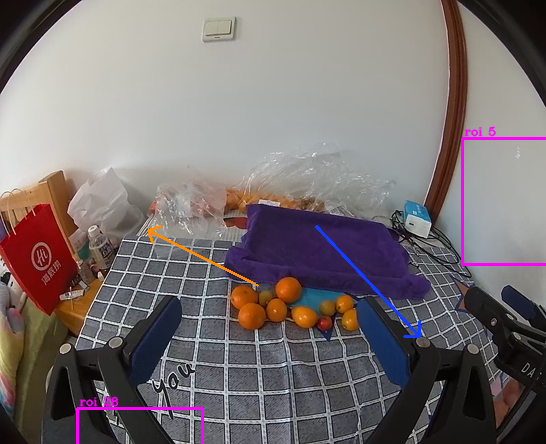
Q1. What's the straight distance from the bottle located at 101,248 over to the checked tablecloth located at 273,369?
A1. Somewhere around 18.9 in.

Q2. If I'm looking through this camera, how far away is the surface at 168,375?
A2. Roughly 8.1 in from the viewpoint.

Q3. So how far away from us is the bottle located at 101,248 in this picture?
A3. Close to 15.7 in.

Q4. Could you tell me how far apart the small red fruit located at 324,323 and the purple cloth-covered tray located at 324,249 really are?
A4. About 7.6 in, straight-line.

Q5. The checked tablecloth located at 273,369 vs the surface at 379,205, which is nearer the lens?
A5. The checked tablecloth located at 273,369.

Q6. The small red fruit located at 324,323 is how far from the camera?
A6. Its depth is about 11.2 in.

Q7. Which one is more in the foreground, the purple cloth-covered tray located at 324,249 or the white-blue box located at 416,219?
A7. It looks like the purple cloth-covered tray is nearer.

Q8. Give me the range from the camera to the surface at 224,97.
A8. Depth: 18.4 in.

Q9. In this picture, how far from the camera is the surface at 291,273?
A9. Roughly 13.6 in.

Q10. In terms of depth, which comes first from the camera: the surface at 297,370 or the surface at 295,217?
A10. The surface at 297,370, it seems.

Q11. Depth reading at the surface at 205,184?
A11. 20.3 in or so.

